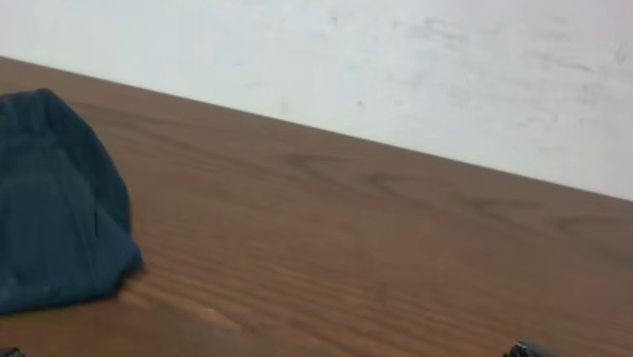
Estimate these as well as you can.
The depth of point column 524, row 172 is sixty-three centimetres.
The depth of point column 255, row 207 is forty-four centimetres.
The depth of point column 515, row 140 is sixty-one centimetres.
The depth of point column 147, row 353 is twenty-eight centimetres.
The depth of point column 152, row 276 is thirty-four centimetres.
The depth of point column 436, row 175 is fifty-eight centimetres.
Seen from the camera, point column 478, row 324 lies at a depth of thirty-eight centimetres.
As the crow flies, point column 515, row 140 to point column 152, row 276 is forty-five centimetres.
